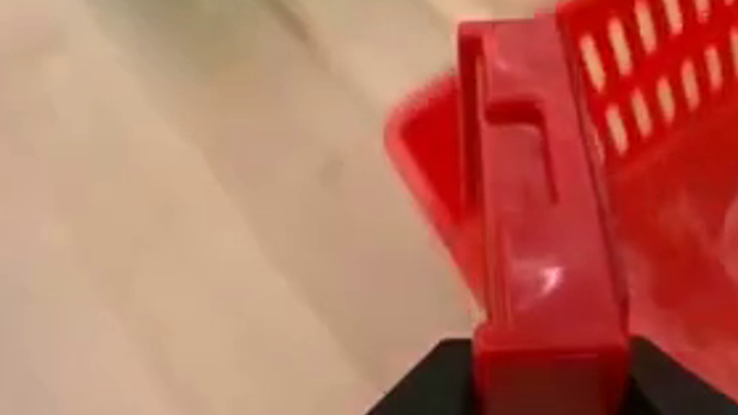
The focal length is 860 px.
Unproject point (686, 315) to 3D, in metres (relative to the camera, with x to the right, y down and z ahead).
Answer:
(0.074, 0.025, 0.193)

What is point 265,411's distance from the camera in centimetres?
22.7

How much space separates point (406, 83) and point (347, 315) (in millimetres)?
72

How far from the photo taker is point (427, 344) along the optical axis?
0.218 m

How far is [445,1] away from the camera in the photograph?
26.3 centimetres

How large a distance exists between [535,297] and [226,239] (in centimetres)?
17.8

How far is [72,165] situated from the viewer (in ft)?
0.959

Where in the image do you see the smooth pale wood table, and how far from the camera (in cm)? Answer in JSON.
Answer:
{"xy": [104, 210], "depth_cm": 27.9}

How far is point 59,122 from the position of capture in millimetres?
303

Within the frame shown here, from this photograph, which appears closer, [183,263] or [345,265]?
[345,265]

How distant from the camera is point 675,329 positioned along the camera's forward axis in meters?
0.193

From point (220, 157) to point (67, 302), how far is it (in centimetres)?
6.3

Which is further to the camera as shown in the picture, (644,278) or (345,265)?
(345,265)

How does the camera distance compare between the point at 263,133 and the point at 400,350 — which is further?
the point at 263,133

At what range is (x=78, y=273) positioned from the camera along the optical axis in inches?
10.68

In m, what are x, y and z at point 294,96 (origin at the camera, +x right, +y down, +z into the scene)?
(-0.022, -0.034, 0.269)

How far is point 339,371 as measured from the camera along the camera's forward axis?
22.3cm

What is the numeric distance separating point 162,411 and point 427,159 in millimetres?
112
